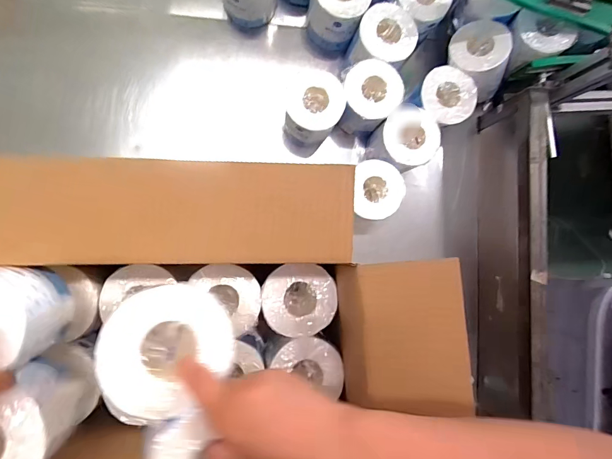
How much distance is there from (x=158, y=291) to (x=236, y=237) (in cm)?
14.1

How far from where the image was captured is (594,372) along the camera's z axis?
0.88m

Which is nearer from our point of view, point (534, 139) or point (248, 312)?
point (248, 312)

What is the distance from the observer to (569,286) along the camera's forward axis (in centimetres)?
100.9

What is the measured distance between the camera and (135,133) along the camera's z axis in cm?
70.2

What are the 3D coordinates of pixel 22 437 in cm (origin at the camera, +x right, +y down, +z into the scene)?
(-23.1, 16.9, 31.2)

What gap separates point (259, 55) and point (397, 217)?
412 mm

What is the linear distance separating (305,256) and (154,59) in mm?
517

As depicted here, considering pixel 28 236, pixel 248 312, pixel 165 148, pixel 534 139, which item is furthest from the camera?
pixel 165 148

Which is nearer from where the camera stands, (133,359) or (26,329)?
(133,359)

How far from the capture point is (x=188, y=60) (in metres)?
0.70

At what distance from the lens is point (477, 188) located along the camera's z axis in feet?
2.51

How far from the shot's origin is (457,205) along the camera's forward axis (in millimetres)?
772

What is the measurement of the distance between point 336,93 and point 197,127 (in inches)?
11.15

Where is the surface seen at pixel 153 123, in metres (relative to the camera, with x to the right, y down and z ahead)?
(-0.283, -0.196, 0.709)

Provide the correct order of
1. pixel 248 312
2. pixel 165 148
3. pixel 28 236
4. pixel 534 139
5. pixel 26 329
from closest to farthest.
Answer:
pixel 26 329, pixel 28 236, pixel 248 312, pixel 534 139, pixel 165 148

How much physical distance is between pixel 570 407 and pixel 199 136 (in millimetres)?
1080

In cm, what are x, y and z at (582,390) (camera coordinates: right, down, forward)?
(65.8, 38.4, 91.3)

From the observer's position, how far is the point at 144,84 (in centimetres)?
69.2

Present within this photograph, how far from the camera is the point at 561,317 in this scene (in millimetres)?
1036

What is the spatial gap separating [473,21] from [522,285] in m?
0.46

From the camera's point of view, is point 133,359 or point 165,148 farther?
point 165,148

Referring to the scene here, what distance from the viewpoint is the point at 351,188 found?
1.274 ft
